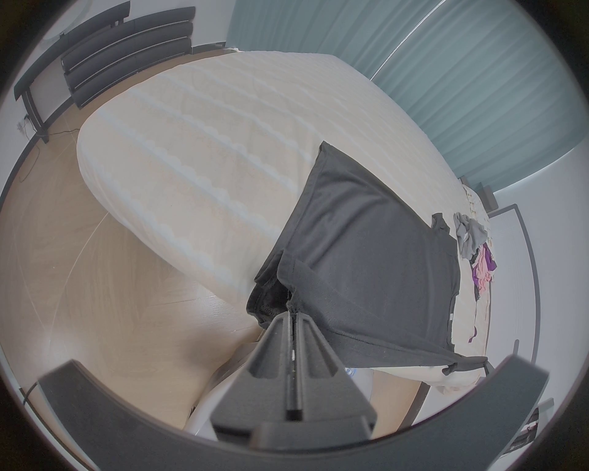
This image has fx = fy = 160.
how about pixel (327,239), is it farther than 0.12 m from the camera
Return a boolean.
true
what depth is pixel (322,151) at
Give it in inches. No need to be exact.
approximately 11 in
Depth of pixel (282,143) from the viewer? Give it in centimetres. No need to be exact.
approximately 25 cm
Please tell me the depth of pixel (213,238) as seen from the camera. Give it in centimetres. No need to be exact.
approximately 17 cm
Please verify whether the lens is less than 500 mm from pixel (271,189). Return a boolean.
true
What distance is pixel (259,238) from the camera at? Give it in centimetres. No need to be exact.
approximately 19 cm
